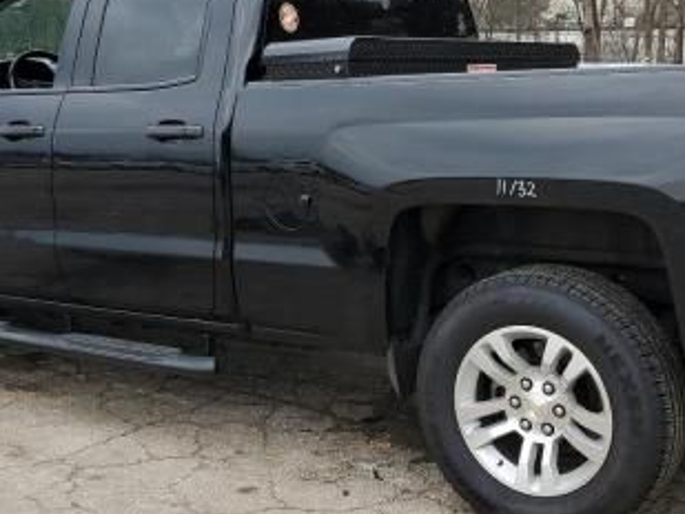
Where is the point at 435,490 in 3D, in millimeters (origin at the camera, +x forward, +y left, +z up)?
(3797, -327, -820)

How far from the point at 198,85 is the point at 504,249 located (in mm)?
1298

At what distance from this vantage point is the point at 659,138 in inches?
118

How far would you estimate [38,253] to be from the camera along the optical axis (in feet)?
14.8

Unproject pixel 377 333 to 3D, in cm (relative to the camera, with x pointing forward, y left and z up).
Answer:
(368, -12, -26)

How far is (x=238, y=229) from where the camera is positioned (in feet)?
12.7

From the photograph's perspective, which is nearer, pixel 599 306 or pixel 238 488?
pixel 599 306

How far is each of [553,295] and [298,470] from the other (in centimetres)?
131

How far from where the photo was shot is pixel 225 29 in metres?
4.02

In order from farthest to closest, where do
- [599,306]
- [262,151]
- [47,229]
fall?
[47,229]
[262,151]
[599,306]

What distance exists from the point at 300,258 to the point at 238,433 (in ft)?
3.39

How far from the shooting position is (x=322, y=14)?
14.2 feet

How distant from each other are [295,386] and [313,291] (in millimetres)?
1329

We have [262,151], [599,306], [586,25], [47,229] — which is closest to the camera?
[599,306]

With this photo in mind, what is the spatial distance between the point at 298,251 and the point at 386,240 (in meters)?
0.36

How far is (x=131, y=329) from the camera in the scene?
15.0 ft

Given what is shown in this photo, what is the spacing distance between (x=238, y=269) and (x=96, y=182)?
740 mm

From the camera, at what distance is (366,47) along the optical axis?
378 centimetres

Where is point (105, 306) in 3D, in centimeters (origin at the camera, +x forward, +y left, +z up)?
(437, 94, -20)

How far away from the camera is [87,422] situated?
4599 mm

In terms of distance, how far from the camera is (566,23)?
53.0 meters

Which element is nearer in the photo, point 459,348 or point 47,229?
point 459,348

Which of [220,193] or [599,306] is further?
[220,193]
